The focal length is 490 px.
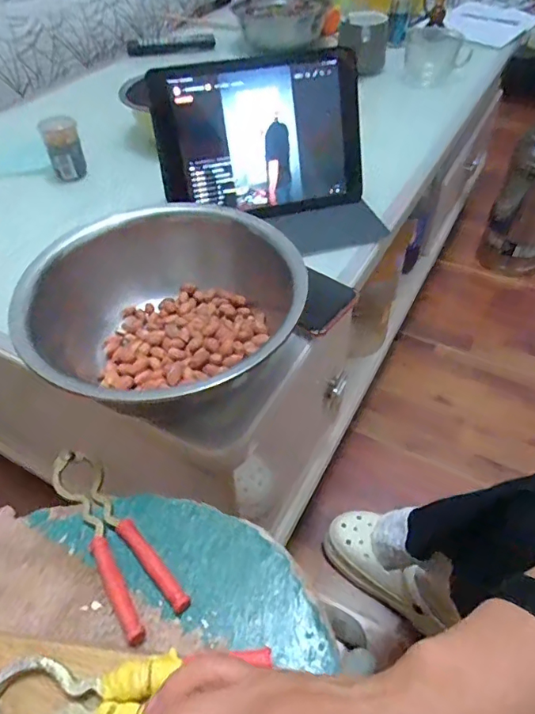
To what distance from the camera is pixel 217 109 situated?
54.9cm

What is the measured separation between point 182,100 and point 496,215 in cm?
94.8

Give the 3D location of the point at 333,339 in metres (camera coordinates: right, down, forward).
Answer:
(0.120, -0.031, 0.881)

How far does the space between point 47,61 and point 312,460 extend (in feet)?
5.117

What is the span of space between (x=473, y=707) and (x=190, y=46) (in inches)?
48.49

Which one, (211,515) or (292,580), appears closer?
(292,580)

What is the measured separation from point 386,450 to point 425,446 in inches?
3.09

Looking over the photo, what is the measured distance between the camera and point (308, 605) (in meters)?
0.316

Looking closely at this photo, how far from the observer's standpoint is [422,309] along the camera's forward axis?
1177 mm

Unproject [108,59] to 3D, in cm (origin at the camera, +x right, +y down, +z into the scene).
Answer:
(-55.5, -104.0, 170.4)

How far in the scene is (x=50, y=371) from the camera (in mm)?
335

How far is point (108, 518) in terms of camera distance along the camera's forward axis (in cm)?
35.3

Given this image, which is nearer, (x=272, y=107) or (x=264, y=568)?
(x=264, y=568)

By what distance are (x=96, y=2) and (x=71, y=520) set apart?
1873mm

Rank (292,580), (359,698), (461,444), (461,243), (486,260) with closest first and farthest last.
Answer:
(359,698)
(292,580)
(461,444)
(486,260)
(461,243)

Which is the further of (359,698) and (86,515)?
(86,515)

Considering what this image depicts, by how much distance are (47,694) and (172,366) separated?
0.234 m

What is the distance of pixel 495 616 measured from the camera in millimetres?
237

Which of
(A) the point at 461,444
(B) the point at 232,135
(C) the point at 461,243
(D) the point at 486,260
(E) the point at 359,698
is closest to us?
(E) the point at 359,698

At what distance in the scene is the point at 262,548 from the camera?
13.46 inches

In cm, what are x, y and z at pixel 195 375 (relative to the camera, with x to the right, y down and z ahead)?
(-6.0, 1.6, 40.6)

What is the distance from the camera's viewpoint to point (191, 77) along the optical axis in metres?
0.531

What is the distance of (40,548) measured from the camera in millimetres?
343
